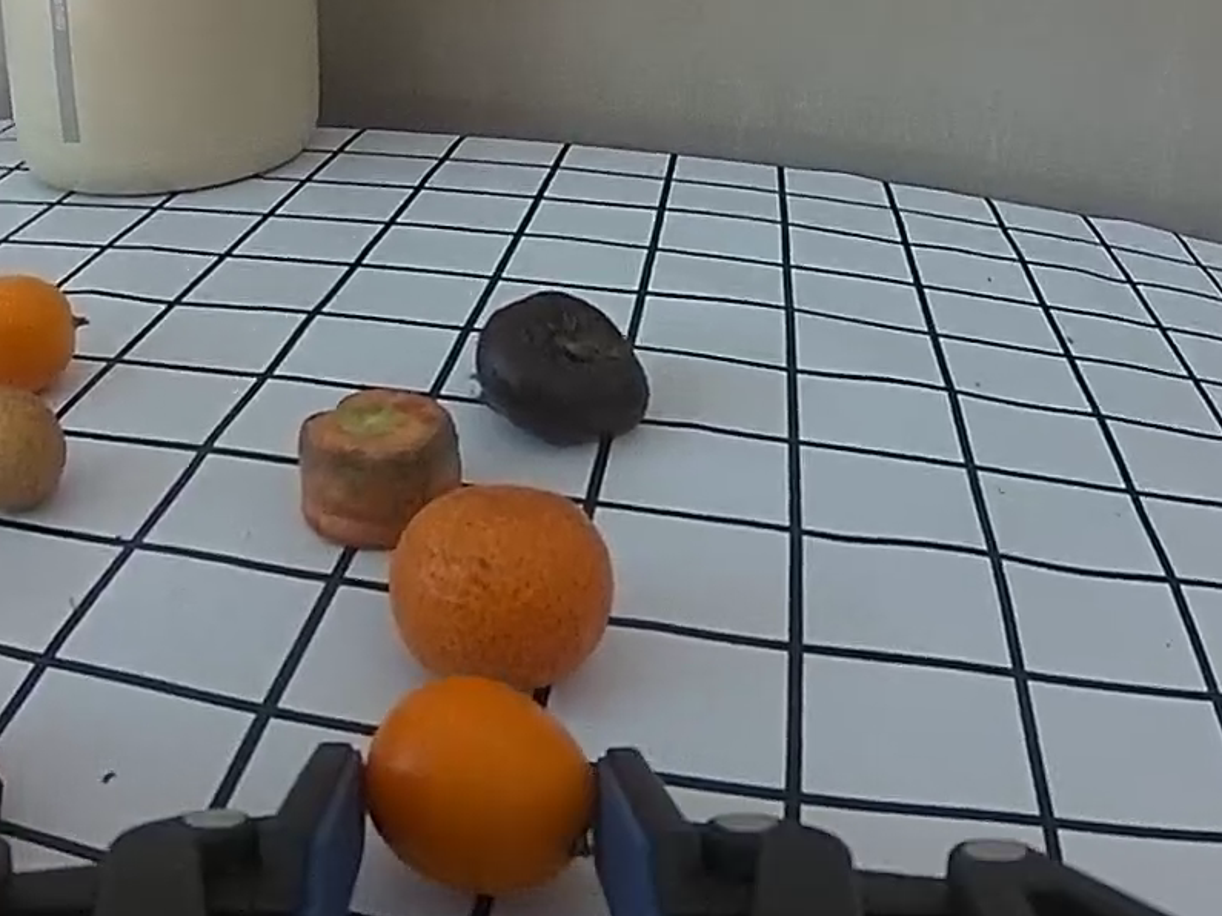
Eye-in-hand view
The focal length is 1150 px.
### Assuming identical actual sizes, which would cover fewer pixels: the small orange near x=478, y=787 or the dark fruit near x=555, y=365?
The dark fruit

### Moving your eyes downward from the top of the picture, which do you hit first: the small orange near x=478, y=787 or the dark fruit near x=555, y=365?
The dark fruit

